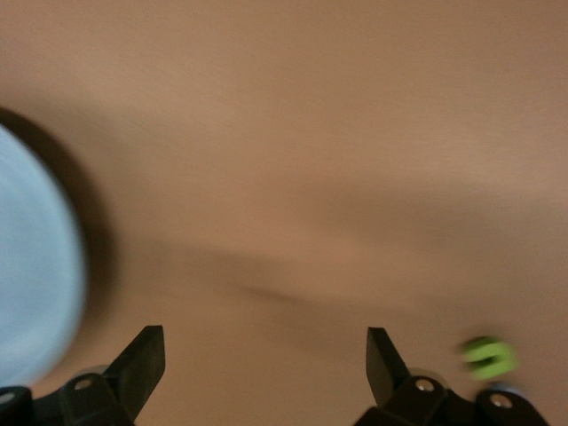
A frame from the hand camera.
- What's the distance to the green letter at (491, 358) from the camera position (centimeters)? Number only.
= 22.6
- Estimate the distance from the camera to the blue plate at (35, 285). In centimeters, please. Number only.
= 22.8
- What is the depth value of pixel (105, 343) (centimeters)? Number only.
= 23.8
